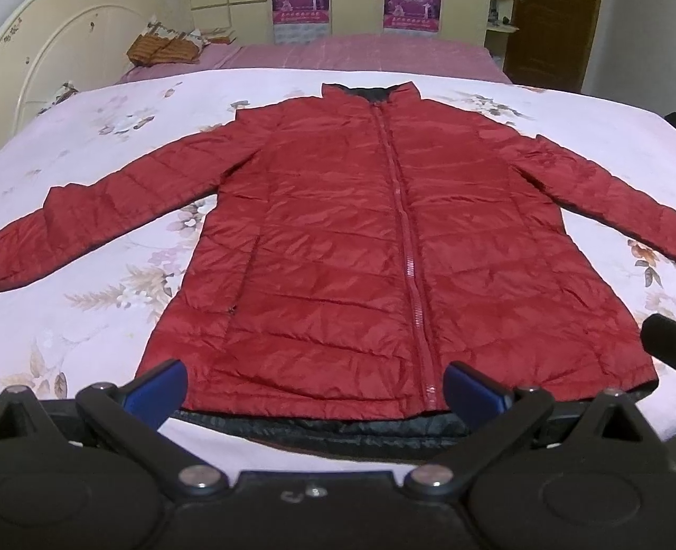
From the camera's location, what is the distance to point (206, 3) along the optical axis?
2081mm

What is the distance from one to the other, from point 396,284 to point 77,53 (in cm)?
160.6

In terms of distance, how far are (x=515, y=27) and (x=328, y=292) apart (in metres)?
3.15

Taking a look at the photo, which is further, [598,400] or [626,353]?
[626,353]

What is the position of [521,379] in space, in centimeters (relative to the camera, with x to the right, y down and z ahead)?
(14.7, 8.3, 28.2)

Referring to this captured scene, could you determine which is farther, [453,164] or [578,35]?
[578,35]

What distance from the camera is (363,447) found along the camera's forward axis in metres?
0.26

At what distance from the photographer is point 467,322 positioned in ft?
1.05

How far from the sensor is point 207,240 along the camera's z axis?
1.286ft

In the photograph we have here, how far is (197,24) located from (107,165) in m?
2.33

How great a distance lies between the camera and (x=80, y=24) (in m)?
1.09

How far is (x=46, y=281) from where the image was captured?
36.2 centimetres

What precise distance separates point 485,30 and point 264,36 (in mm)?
1536

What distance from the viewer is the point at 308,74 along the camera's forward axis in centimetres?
79.3

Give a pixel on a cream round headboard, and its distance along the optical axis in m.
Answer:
[62, 44], 1.026 m

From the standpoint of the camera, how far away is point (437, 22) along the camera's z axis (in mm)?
2203

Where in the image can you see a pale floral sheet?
(18, 180)

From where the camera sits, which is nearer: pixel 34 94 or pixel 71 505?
pixel 71 505

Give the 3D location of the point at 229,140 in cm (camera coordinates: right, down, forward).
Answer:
(-15.9, -19.9, 54.3)
